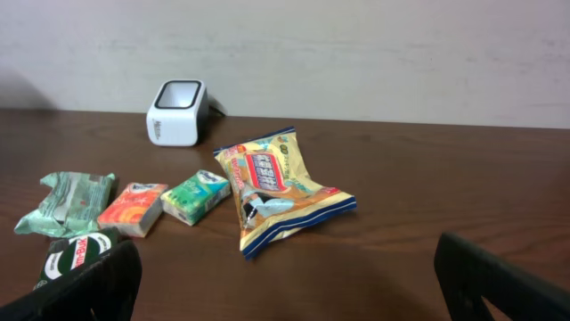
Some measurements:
nearest to cam (the orange box|the white scanner) ... The orange box
range the orange box @ (134,209) to the yellow chip bag @ (276,187) ... 6.4 inches
the dark round-labelled pack camera range ... 10.9 inches
